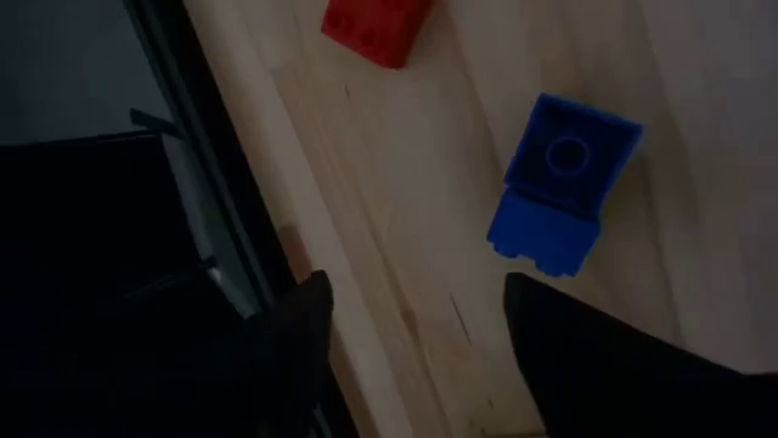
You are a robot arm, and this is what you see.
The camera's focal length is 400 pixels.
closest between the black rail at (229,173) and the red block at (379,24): red block
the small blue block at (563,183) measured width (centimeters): 3.1
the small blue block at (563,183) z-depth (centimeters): 12.6
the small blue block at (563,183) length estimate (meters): 0.051
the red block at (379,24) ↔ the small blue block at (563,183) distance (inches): 3.4
